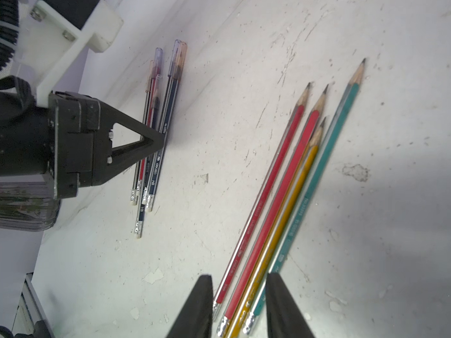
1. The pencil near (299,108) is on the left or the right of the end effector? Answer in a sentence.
With the gripper as reference, the pencil near (299,108) sits to the right.
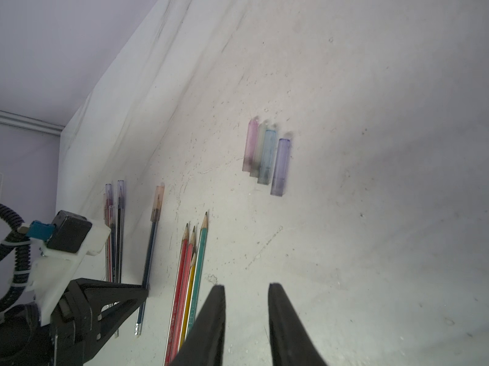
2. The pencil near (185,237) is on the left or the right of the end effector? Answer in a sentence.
With the gripper as reference, the pencil near (185,237) sits to the left.
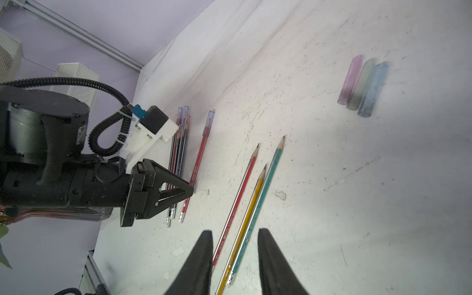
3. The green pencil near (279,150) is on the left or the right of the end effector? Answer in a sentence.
With the gripper as reference, the green pencil near (279,150) sits to the right.
